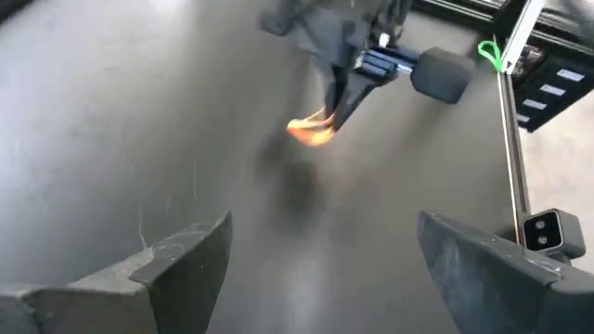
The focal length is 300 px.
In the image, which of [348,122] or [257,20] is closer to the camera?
[348,122]

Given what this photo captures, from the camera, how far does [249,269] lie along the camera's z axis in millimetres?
288

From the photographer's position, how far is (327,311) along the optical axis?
0.921ft

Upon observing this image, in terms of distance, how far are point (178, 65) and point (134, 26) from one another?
0.103m

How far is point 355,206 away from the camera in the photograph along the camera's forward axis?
0.339 m

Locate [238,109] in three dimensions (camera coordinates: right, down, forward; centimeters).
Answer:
(-7.7, -7.8, 38.1)

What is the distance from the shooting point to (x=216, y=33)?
1.466 ft

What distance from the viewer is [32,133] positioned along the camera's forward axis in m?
0.322

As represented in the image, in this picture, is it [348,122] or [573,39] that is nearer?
[348,122]

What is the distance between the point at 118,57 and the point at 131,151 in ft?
0.507

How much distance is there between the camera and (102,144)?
329mm

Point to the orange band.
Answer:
(311, 130)

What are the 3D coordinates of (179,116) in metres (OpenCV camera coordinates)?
(-0.145, -0.065, 0.362)

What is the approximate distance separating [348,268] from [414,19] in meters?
0.477

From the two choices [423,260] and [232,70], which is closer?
[423,260]

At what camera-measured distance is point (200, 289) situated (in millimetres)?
80

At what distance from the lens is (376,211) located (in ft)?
1.115

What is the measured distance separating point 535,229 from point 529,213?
1.75 inches
